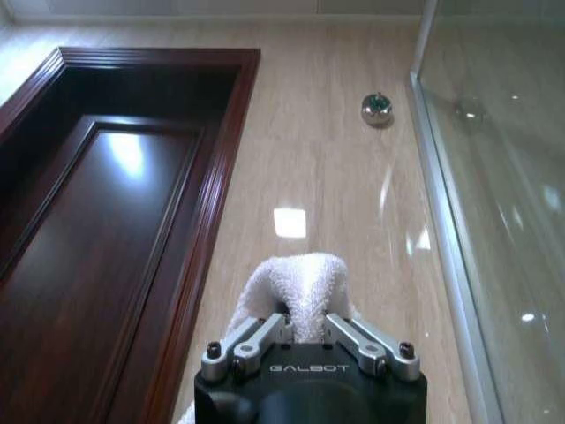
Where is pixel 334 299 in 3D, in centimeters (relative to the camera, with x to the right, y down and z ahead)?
(3.3, 4.2, 19.0)

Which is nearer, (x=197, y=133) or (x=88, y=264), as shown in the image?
(x=88, y=264)

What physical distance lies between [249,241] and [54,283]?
539 millimetres

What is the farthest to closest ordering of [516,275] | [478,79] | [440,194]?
1. [440,194]
2. [478,79]
3. [516,275]

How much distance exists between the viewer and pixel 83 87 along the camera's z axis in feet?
3.570

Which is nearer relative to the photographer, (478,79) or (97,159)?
(478,79)

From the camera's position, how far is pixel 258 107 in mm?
900

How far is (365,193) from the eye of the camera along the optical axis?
0.713m

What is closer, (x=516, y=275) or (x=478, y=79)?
(x=516, y=275)

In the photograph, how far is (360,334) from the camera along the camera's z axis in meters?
0.150

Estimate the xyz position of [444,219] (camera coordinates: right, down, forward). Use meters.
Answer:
(0.352, 0.004, 0.625)

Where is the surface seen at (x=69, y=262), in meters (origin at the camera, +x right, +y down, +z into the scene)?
(-0.591, 0.093, 0.767)

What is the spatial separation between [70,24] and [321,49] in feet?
3.666

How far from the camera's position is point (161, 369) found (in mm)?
516

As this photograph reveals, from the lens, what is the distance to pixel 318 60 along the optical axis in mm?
1021

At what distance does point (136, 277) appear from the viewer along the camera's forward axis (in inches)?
29.00

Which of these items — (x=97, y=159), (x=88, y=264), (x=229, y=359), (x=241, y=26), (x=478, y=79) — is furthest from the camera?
(x=241, y=26)

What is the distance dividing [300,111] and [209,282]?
49.1 centimetres

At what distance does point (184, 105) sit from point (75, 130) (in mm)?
409

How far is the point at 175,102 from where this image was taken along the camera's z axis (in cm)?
107.6

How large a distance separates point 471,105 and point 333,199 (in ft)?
1.073

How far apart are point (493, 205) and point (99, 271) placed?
2.983ft

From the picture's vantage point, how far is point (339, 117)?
85.9 centimetres
